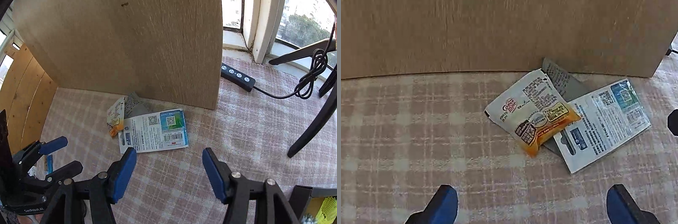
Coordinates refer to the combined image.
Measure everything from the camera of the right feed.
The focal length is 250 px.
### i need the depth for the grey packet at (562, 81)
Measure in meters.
About 0.210 m

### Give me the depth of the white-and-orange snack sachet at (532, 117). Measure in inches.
About 7.5 in

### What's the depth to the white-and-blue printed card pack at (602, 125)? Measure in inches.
About 8.2 in

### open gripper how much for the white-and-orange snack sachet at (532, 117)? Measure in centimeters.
About 5.2 cm

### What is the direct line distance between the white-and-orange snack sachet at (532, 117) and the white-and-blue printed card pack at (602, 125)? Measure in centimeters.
About 6.3 cm

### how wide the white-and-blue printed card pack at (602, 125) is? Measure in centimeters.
About 5.4 cm

